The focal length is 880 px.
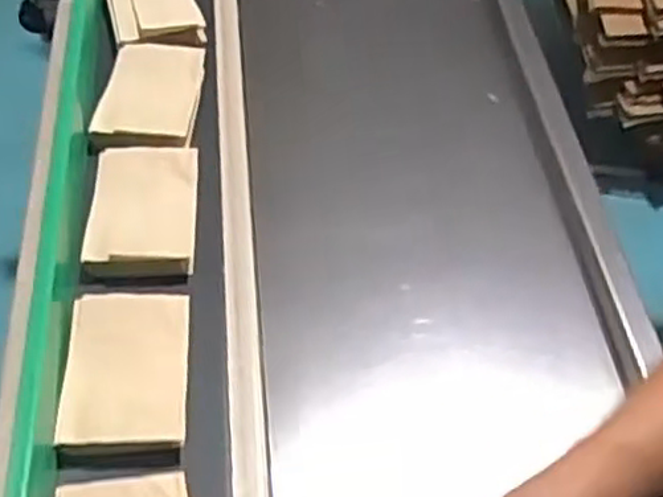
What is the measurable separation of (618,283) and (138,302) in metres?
0.495

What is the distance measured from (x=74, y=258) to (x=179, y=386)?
0.134m

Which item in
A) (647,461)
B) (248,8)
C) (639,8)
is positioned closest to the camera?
(647,461)

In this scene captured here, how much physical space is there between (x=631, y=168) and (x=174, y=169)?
1.388 m

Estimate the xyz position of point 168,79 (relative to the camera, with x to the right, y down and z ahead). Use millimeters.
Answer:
(-132, -137, 704)

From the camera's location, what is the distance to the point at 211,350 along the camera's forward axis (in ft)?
1.944

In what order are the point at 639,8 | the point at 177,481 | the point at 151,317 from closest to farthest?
the point at 177,481, the point at 151,317, the point at 639,8

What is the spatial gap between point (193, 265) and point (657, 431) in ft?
1.078

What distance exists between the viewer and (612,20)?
5.336 ft

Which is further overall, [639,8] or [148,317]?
[639,8]

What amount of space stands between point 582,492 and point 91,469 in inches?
11.47

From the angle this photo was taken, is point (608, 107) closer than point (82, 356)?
No

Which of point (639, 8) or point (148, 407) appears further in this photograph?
point (639, 8)

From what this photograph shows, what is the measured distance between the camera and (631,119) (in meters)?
1.667

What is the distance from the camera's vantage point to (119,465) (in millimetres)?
521

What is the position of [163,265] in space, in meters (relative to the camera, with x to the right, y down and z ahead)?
(-0.114, 0.011, 0.592)

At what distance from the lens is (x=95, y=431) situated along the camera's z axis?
1.654 ft

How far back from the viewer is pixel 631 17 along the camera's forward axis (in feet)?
5.320

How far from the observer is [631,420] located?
382 mm

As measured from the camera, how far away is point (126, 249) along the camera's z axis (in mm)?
585

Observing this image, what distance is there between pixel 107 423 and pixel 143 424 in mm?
21

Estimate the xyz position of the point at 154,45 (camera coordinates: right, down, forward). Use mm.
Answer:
(-149, -170, 729)

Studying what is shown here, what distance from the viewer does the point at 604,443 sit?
1.244 ft
